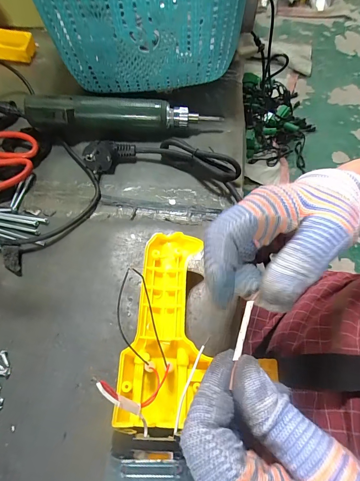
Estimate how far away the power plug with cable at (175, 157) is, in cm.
34.4
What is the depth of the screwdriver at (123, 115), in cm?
37.4
